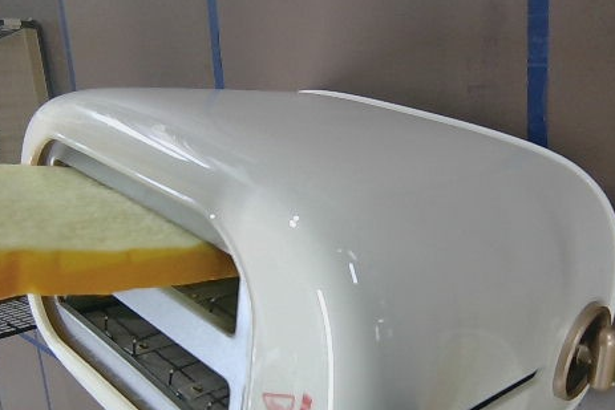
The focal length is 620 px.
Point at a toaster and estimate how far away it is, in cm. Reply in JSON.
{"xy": [428, 260], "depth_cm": 17.0}
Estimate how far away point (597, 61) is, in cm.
25.7
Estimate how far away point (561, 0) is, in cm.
26.2
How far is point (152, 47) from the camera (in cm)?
48.5
